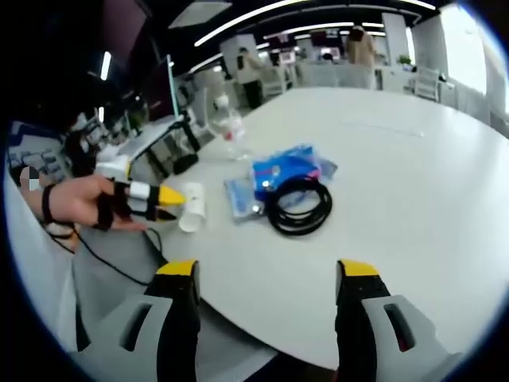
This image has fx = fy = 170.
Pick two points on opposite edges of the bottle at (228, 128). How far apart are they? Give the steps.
True size ~ 6.3 cm
Endpoints: (219, 133), (242, 122)
Size in the image = sqrt((242 - 219)**2 + (133 - 122)**2) = 25 px
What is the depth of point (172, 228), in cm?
32.5
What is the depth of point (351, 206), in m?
0.25
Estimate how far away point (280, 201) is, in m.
0.29
